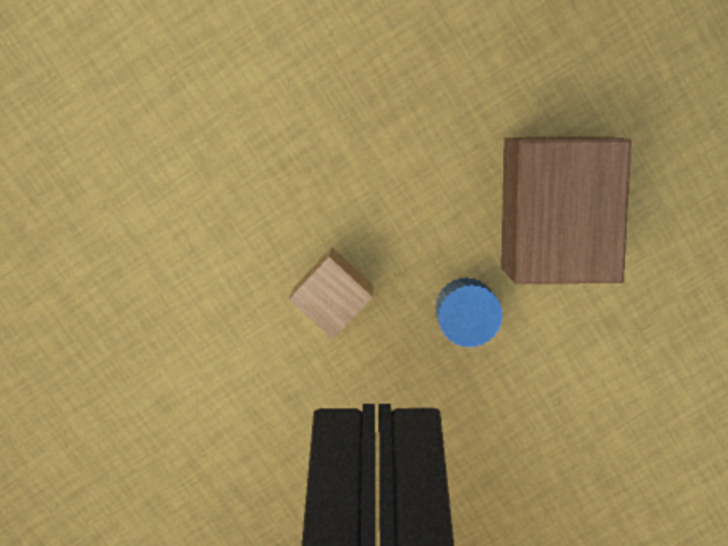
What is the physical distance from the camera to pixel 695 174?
0.296 metres

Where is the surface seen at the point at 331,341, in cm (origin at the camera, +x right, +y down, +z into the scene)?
(-1.3, 2.8, 31.0)

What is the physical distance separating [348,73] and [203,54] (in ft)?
0.185

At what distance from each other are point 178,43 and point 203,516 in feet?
0.647

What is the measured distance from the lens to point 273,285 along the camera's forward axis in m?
0.305

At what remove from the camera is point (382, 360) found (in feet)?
1.023

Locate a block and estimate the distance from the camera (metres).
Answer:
(565,209), 0.267 metres

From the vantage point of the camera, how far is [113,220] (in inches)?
11.81

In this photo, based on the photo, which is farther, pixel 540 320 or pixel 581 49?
pixel 540 320

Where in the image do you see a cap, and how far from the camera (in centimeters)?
(469, 312), 29.2 centimeters

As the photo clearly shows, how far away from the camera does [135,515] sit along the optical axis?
326 millimetres

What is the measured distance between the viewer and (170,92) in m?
0.290

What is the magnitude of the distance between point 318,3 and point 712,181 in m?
0.170

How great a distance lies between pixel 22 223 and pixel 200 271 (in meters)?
0.073

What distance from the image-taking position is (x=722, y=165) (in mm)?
295

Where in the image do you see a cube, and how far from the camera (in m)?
(331, 293), 0.283 m

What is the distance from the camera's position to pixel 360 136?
0.293 metres

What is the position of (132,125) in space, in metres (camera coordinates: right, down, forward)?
(-0.091, -0.058, 0.292)
